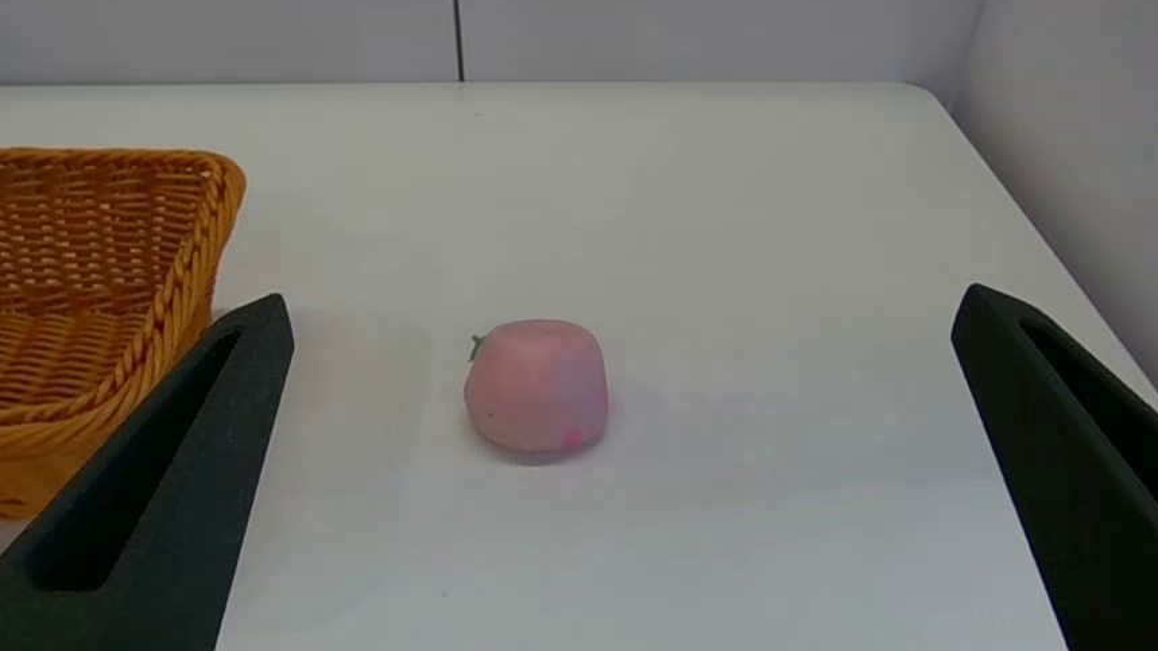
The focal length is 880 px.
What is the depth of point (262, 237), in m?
0.53
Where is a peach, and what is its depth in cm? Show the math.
Position in the image: (534, 384)
Edge pixels: (464, 390), (608, 390)
Size in the image = 608 - 464 = 144 px
Physical size ≈ 6.5 cm
Distance from the camera = focal length × physical size / size in the image = 880 × 6.5 / 144 = 39.7 cm
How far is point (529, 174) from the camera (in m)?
0.58
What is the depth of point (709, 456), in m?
0.40
